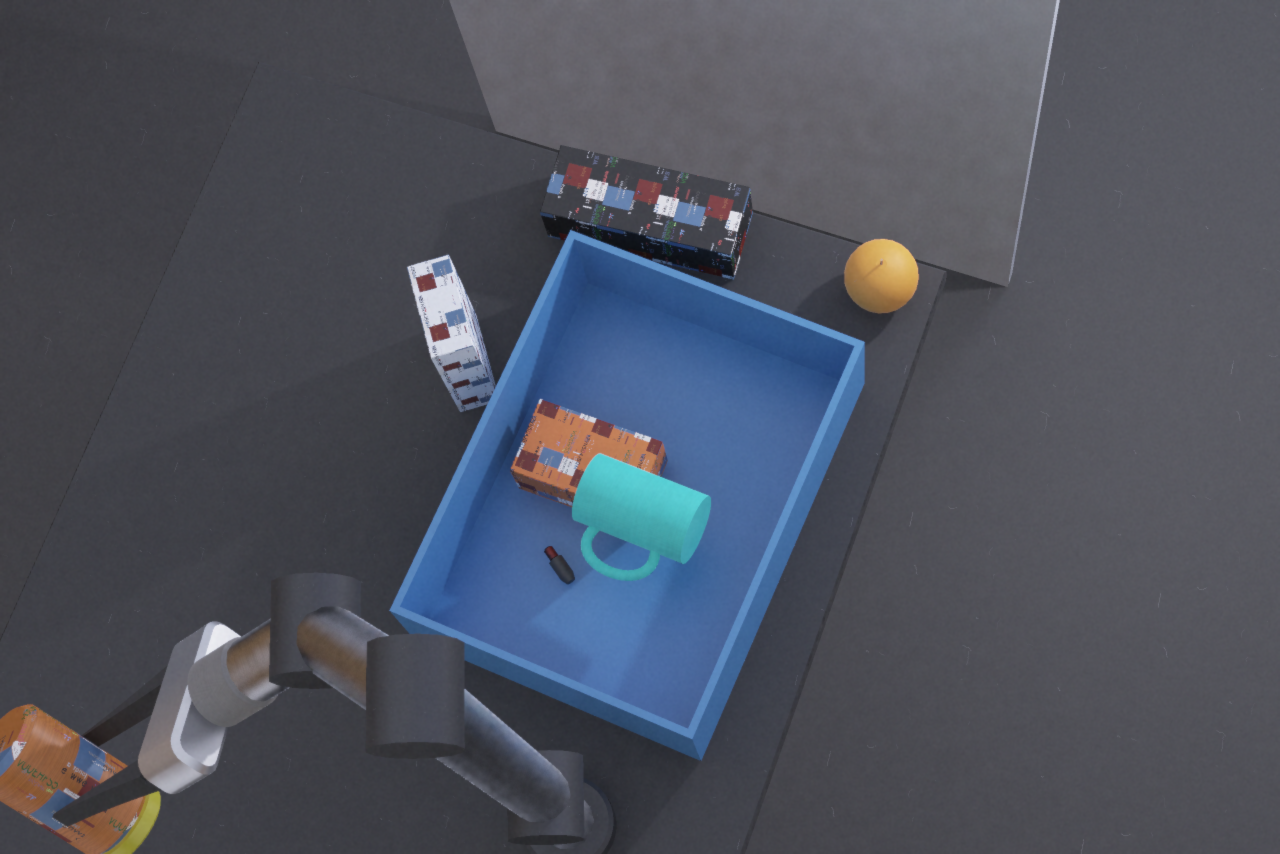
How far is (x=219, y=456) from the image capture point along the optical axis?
2273mm

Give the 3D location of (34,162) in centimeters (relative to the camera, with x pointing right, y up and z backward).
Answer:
(-89.2, 39.0, -338.8)

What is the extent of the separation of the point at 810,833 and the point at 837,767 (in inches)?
3.67

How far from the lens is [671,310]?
2256 mm

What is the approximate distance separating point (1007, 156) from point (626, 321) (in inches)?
28.81

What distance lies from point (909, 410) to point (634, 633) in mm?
1066

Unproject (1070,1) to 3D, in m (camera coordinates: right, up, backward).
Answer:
(0.620, 0.613, -3.314)

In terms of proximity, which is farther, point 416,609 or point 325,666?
point 416,609

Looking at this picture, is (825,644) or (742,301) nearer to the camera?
(742,301)

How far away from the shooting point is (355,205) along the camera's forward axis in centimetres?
234.1

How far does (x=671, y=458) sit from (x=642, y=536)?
162mm

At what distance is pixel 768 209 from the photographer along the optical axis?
3.241 m

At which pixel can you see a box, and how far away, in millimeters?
[648, 211], 2238 millimeters

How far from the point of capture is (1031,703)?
3017 millimetres

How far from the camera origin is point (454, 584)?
2208 millimetres

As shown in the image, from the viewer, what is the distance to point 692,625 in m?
2.175

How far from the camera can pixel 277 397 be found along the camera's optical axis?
7.500ft

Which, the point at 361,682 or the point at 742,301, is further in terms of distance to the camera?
the point at 742,301
